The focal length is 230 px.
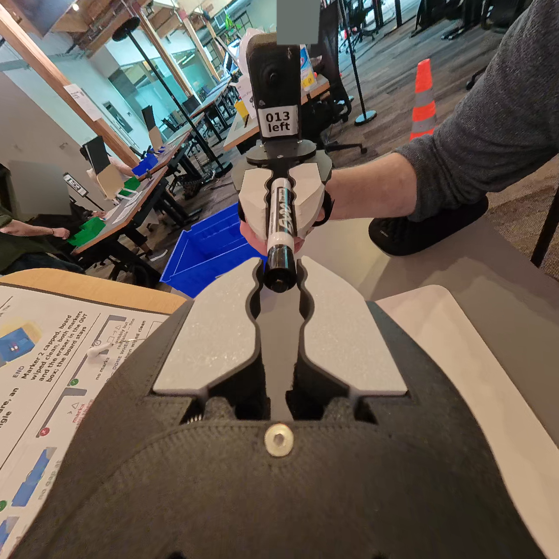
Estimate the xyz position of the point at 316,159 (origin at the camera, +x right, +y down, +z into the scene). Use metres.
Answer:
(0.035, -0.114, 0.223)

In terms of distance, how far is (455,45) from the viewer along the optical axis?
2664mm

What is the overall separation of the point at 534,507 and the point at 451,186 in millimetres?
366

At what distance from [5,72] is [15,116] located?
0.699 m

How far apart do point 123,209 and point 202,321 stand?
2.773 meters

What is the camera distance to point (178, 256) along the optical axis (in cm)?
65.9

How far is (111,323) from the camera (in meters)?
0.284

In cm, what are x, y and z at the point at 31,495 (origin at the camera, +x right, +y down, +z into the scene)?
(-19.4, 16.9, 18.4)

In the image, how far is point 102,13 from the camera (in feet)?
16.340

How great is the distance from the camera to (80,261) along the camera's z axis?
7.911ft

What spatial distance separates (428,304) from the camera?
34.4cm

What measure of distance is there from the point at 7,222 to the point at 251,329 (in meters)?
2.599

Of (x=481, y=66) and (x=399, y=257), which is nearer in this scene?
(x=399, y=257)

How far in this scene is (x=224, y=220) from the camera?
68.3 centimetres

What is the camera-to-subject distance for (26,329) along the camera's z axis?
251 mm

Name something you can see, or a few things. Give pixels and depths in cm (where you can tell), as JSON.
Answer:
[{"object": "whiteboard", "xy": [447, 347], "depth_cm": 29.9}, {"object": "blue bin", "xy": [208, 257]}]

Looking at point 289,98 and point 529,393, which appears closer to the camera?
point 289,98

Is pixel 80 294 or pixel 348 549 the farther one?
pixel 80 294
